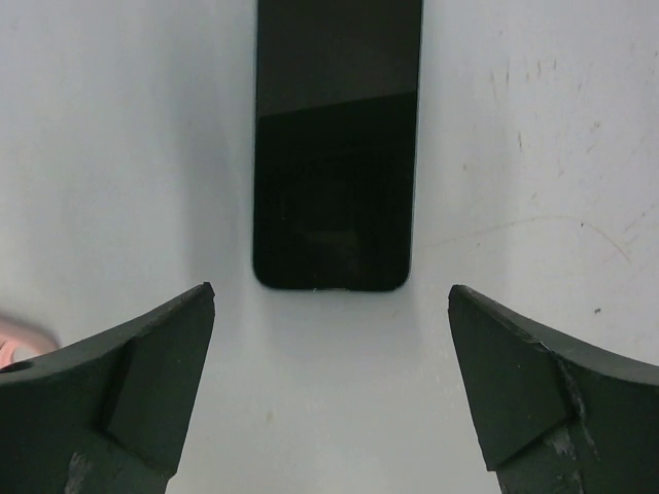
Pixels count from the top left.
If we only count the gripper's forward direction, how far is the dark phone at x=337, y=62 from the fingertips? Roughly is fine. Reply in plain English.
Around 84 mm forward.
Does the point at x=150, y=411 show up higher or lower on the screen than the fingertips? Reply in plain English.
The point at x=150, y=411 is lower in the camera image.
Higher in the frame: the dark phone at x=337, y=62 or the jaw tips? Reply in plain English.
In the frame, the dark phone at x=337, y=62 appears higher than the jaw tips.
